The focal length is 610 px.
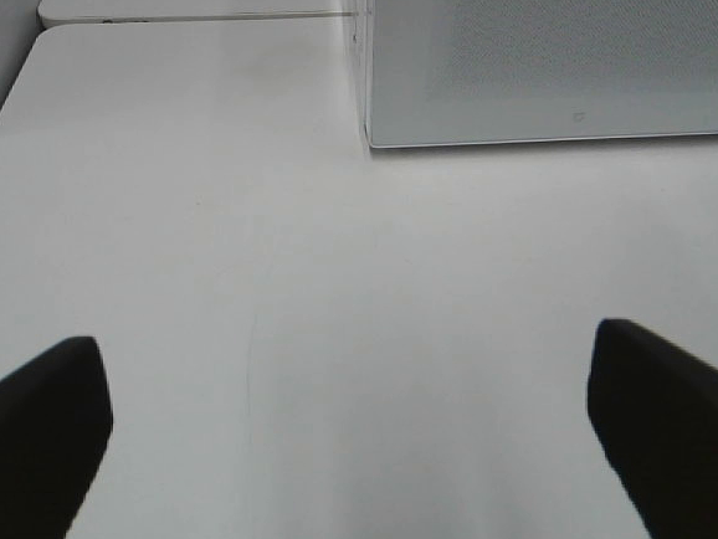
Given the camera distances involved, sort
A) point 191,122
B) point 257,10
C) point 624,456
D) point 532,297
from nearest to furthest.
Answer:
point 624,456
point 532,297
point 191,122
point 257,10

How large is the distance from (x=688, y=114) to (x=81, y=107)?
1.793 feet

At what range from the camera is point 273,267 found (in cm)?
46.1

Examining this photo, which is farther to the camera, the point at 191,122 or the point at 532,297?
the point at 191,122

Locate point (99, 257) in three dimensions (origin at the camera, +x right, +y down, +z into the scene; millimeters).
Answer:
(-197, -9, 466)

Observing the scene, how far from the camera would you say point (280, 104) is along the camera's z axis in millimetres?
582

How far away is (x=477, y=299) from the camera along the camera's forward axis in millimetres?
443

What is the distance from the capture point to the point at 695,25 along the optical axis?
1.492 feet

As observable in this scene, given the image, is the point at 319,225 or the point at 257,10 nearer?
the point at 319,225

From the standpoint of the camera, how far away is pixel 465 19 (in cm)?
43.4

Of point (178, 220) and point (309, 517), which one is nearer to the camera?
point (309, 517)

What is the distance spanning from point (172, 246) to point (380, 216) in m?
0.165

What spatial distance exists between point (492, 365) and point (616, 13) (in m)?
0.268

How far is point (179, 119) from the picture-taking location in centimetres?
56.9

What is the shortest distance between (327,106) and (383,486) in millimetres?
360

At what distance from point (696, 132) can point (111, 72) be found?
555mm

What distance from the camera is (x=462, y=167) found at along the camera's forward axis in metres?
0.528

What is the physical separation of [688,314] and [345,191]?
27.0 cm

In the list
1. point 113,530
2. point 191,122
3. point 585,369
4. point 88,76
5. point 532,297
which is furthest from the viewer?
point 88,76

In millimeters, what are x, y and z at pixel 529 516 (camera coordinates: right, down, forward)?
(96, 138, 353)

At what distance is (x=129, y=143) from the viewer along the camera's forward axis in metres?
0.548

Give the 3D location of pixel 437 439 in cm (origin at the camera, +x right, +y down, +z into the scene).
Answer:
(4.8, 10.3, 38.0)

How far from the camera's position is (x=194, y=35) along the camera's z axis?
2.156 feet
